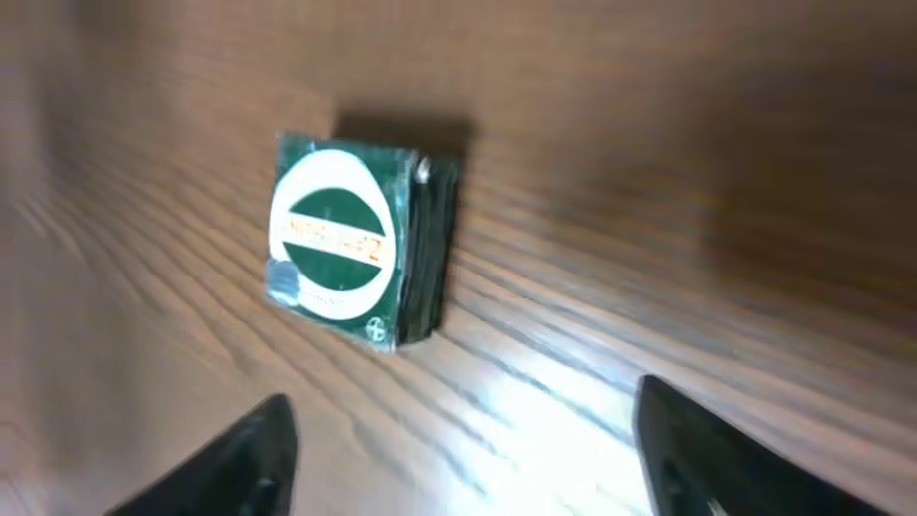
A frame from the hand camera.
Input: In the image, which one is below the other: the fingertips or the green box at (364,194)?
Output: The fingertips appear below the green box at (364,194) in the image.
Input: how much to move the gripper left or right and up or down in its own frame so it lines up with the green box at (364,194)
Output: Move the gripper 28 millimetres left and 29 millimetres up.
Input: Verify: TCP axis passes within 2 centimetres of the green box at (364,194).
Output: No.
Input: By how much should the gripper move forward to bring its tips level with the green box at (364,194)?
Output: 67 millimetres or so.
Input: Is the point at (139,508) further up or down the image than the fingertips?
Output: The point at (139,508) is further down in the image.
